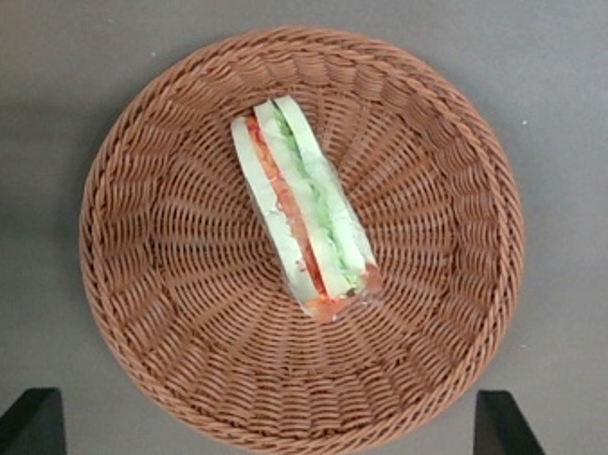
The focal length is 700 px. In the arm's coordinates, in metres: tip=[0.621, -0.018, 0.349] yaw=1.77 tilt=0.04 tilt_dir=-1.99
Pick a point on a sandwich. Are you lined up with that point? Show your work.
Sandwich: at (299, 205)
Going straight down, the gripper lands at: (317, 200)
Error right in the image: about -0.011 m
Error up in the image: about -0.003 m
Image right, in the arm's axes = (cos(yaw), sin(yaw)) = (cos(1.77), sin(1.77)) = (-0.198, 0.980)
Image up, in the arm's axes = (-sin(yaw), cos(yaw)) = (-0.980, -0.198)
Move = error right * image right + error up * image up = -0.011 * (-0.198, 0.980) + (-0.003) * (-0.980, -0.198) = (0.005, -0.010) m
Target = tip + move = (0.621, -0.018) + (0.005, -0.010) = (0.626, -0.028) m
Distance to move = sqrt(0.005^2 + (-0.010)^2) = 0.011 m
Lined up (within 0.02 m)? 0.011 < 0.02, so yes
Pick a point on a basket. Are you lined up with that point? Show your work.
Basket: at (162, 274)
Going straight down, the gripper lands at: (317, 200)
Error right in the image: about -0.116 m
Error up in the image: about -0.066 m
Image right, in the arm's axes = (cos(yaw), sin(yaw)) = (cos(1.77), sin(1.77)) = (-0.198, 0.980)
Image up, in the arm's axes = (-sin(yaw), cos(yaw)) = (-0.980, -0.198)
Move = error right * image right + error up * image up = -0.116 * (-0.198, 0.980) + (-0.066) * (-0.980, -0.198) = (0.088, -0.101) m
Target = tip + move = (0.621, -0.018) + (0.088, -0.101) = (0.709, -0.119) m
Distance to move = sqrt(0.088^2 + (-0.101)^2) = 0.134 m
Lined up (within 0.02 m)? 0.134 >= 0.02, so no
